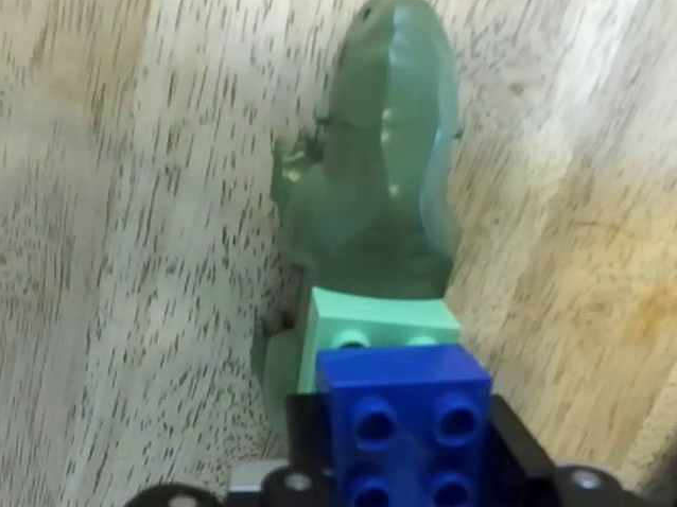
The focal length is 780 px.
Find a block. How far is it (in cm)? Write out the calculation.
Location: (404, 441)
Edges: (330, 438), (486, 428)
Size in pixels = √((486 − 330)² + (438 − 428)²) = 156 px
Physical size ≈ 3.0 cm
Distance from the camera = focal length × physical size / size in pixels = 780 × 3.0 / 156 = 15.0 cm
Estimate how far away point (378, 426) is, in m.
0.147
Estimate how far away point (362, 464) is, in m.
0.149
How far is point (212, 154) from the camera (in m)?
0.220
